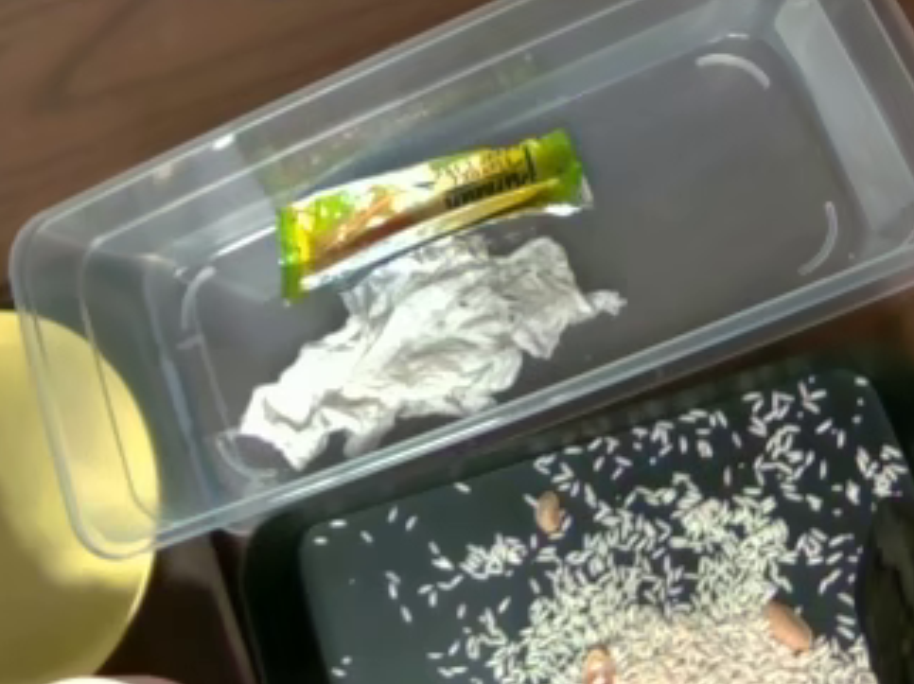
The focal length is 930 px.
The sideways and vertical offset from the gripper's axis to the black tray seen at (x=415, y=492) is 8 mm to the right and 192 mm down.
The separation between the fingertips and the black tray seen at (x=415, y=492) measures 309 mm.
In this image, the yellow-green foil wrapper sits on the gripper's left.
